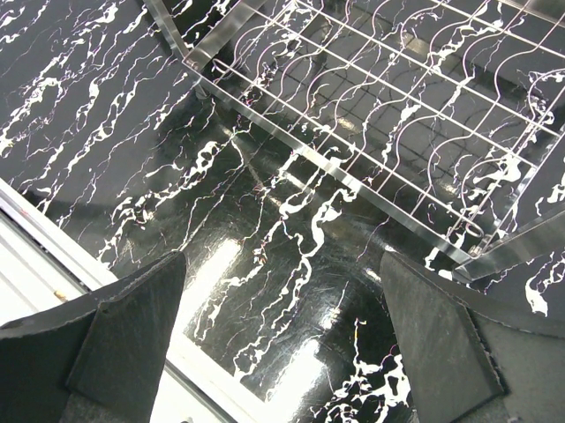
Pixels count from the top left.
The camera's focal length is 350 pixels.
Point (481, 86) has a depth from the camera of 405 mm.
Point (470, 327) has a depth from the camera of 77 mm.
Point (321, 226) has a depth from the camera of 386 mm.
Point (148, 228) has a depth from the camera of 419 mm.
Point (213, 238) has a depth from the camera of 402 mm.
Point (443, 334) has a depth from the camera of 91 mm.
